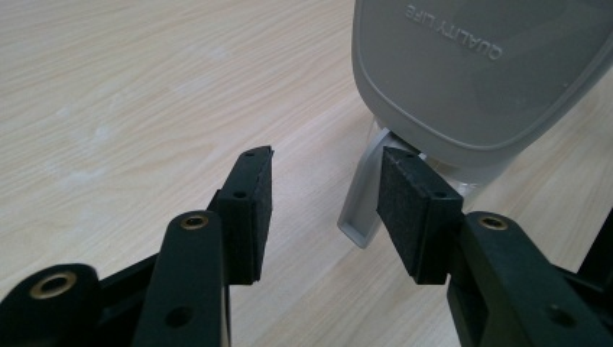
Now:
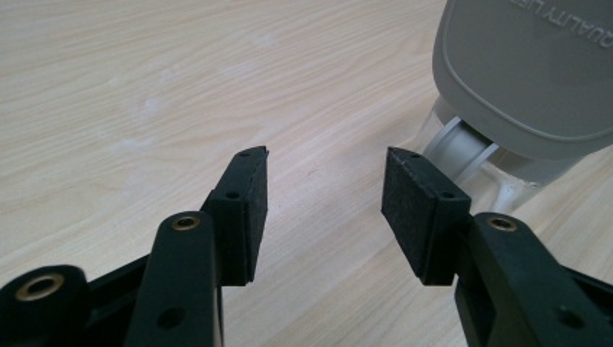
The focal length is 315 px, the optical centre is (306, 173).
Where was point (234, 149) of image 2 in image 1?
[189, 170]
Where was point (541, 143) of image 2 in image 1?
[460, 152]
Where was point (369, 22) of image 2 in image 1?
[324, 23]
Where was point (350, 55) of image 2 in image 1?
[306, 59]
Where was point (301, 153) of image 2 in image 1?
hidden
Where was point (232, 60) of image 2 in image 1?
[184, 76]
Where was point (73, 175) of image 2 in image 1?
[21, 216]
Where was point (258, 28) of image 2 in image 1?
[210, 40]
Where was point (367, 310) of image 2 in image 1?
[327, 324]
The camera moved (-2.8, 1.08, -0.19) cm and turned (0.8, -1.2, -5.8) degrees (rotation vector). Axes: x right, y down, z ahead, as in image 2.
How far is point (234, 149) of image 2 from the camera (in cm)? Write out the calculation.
Match in image 1: (189, 170)
Lens distortion: small
With the camera's turn undone = (189, 170) rotated by (-0.8, 1.2, 5.8) degrees = (197, 163)
Parallax in x = 197 - 234 = -37 px
Pixels from centre = 197 - 306 = -109 px
Depth = (focal length * move right - pixels from centre * move ahead) / parallax = (315 * (-2.8) - (-109) * (-0.19)) / (-37) = (-882 - 20.71) / (-37) = -902.71 / (-37) = 24.4 cm
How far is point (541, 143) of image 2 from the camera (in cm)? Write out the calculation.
Match in image 1: (460, 152)
Lens distortion: small
With the camera's turn undone = (460, 152) rotated by (-0.8, 1.2, 5.8) degrees = (469, 172)
Parallax in x = 469 - 541 = -72 px
Pixels from centre = 469 - 306 = 163 px
Depth = (focal length * move right - pixels from centre * move ahead) / parallax = (315 * (-2.8) - 163 * (-0.19)) / (-72) = (-882 - (-30.97)) / (-72) = -851.03 / (-72) = 11.8 cm
